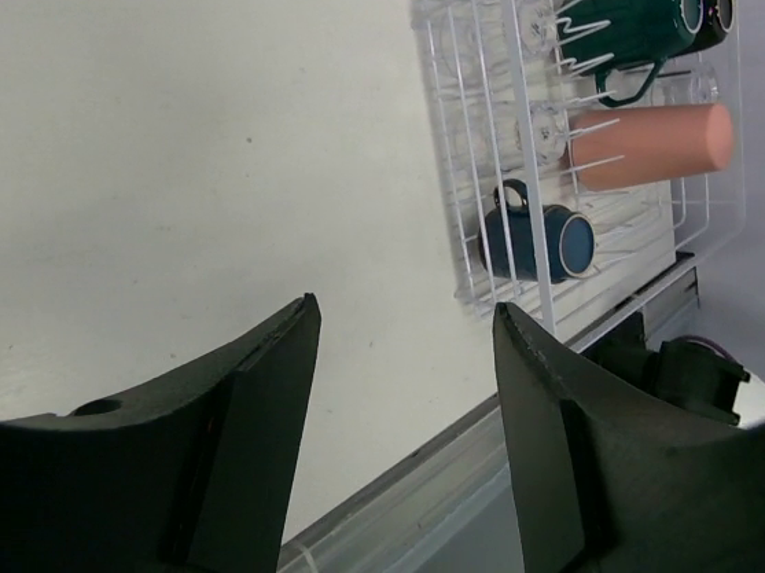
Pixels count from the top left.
How wide do my fingers need to spread to hold the salmon-orange handleless cup in centimeters? Digits only.
Answer:
7.0
i need the depth for the salmon-orange handleless cup
In centimeters, please. Digits only.
Answer:
48.9
Ranking the dark green mug @ column 653, row 10 and the rack by distance from the camera, which comes out farther?
Answer:
rack
Could you tell me how far apart the salmon-orange handleless cup @ column 658, row 143 and the rack @ column 658, row 219 really are in centimeters? Digits only.
Answer:
28.3
